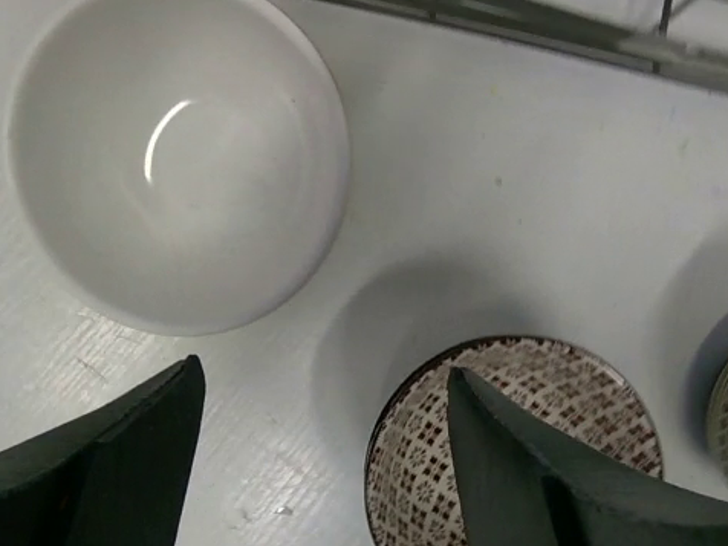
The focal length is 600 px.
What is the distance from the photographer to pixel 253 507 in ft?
0.938

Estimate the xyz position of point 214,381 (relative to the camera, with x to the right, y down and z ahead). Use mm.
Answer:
(-70, 51, 279)

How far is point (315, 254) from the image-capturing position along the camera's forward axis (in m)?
0.201

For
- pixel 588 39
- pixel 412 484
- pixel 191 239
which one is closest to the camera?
pixel 588 39

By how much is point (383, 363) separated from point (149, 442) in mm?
193

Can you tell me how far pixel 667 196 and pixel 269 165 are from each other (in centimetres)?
20.7

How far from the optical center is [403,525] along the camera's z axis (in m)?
0.227

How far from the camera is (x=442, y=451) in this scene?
22.5 cm

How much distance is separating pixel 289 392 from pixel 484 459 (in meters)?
0.188

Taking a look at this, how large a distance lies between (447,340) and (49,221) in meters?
0.185

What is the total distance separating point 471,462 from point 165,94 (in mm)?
189

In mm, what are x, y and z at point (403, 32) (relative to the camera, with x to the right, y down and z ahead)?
(18, -111, 285)

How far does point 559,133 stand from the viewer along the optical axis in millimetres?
302

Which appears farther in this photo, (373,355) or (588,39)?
(373,355)

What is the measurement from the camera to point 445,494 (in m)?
0.226

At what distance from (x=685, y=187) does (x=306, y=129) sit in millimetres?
214

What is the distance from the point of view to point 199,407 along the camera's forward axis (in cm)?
14.6

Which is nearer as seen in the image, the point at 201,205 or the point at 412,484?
the point at 412,484

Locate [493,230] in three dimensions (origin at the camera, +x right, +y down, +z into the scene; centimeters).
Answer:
(6.4, -2.1, 30.0)

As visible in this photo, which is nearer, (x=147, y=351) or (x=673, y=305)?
(x=147, y=351)

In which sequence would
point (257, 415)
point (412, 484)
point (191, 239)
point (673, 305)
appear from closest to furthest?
point (412, 484) < point (191, 239) < point (257, 415) < point (673, 305)

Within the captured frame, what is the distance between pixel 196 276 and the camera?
0.236 meters

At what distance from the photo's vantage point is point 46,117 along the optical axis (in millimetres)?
206
